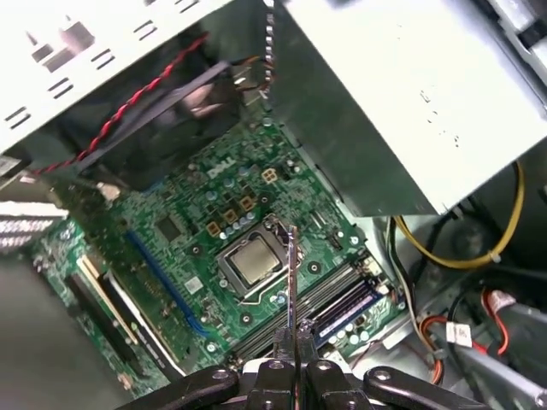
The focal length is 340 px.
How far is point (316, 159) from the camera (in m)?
0.30
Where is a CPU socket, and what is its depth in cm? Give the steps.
Position in the image: (253, 260)
Opposite edges: (228, 280), (281, 241)
Span in pixels = sqrt((281 - 228)**2 + (280 - 241)**2) = 66 px
Physical span ~ 5.7 cm
Distance = focal length * physical span / span in pixels = 340 * 5.7 / 66 = 29.4 cm
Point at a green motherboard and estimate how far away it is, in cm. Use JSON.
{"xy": [192, 248], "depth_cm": 29.9}
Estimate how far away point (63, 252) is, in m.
0.29
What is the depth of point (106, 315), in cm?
28.6
